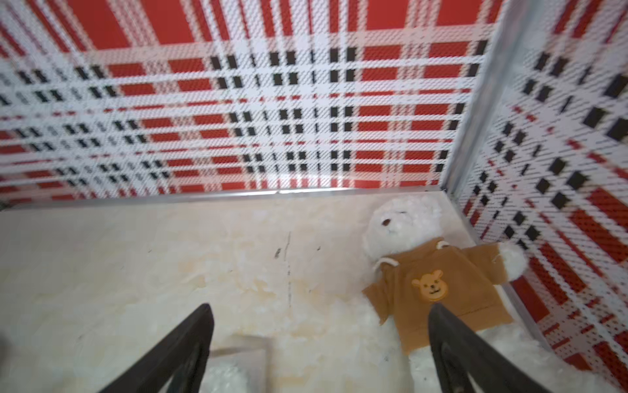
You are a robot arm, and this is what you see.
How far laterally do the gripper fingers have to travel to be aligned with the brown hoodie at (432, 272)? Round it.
It comes to 15 cm to the right.
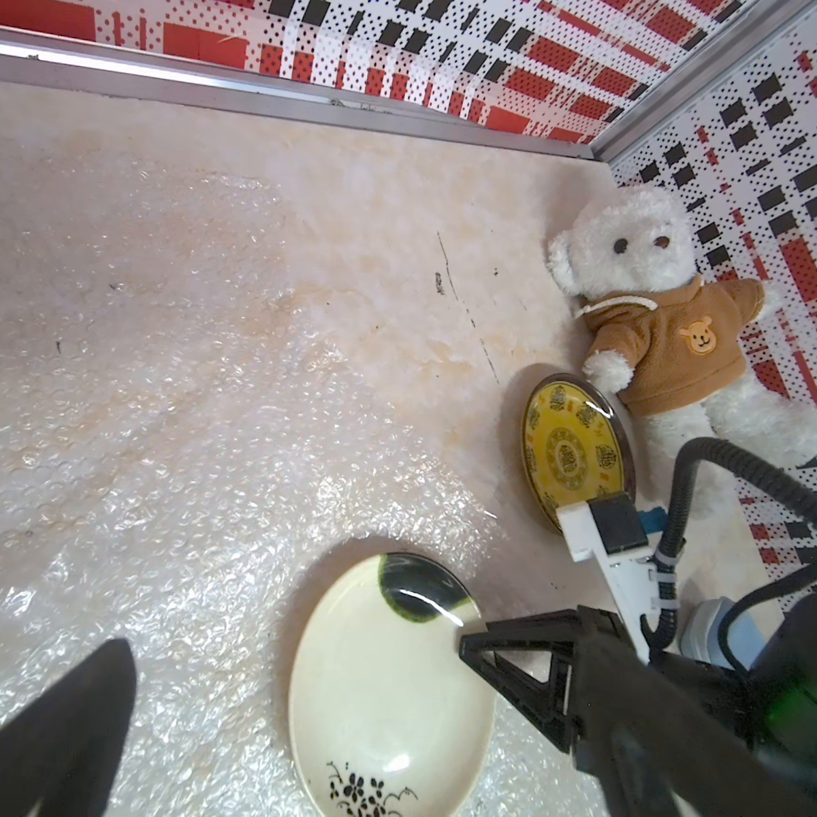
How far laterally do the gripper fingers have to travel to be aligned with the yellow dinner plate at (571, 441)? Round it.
It comes to 21 cm to the right.
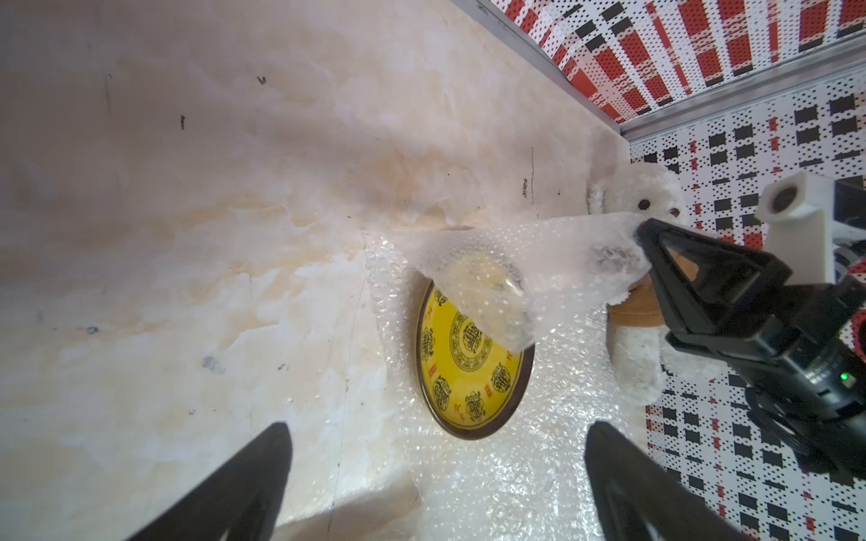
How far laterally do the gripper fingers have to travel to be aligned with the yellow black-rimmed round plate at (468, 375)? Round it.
It comes to 3 cm to the right.
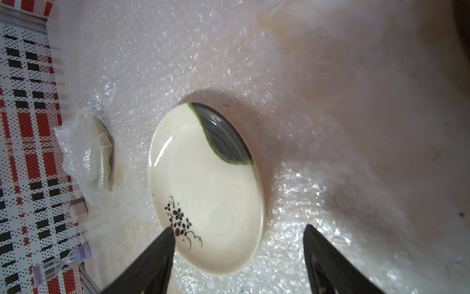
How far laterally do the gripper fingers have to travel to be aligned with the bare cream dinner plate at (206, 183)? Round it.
It comes to 3 cm to the left.
